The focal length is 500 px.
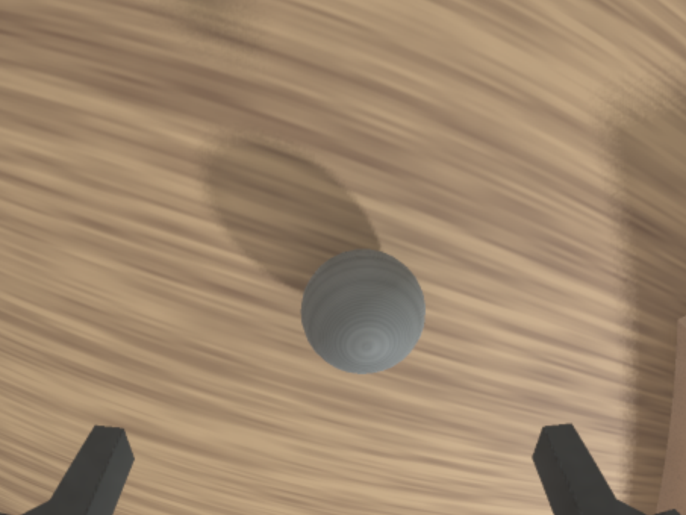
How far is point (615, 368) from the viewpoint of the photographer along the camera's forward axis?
21.6 centimetres

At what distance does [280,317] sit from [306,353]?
20 mm

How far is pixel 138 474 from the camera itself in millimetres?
235

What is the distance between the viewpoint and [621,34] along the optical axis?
15.3 cm

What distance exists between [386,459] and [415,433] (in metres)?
0.022

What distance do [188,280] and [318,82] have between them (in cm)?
9.0

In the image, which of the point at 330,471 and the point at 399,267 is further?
the point at 330,471

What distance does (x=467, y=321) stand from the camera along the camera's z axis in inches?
7.88

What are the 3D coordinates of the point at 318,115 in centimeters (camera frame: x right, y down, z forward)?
(-0.8, -4.8, 16.4)

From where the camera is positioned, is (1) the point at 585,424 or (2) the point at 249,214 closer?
(2) the point at 249,214

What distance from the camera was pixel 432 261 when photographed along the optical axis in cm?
18.8

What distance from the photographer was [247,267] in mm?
186

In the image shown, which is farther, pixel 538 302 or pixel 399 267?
pixel 538 302

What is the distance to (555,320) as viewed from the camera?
20.2 centimetres

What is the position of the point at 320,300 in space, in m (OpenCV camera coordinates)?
(-0.007, 0.013, 0.156)

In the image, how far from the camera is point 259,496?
0.795 ft

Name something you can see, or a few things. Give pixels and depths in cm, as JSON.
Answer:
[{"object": "ball", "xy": [362, 311], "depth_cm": 15.0}]

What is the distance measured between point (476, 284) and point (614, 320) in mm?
74
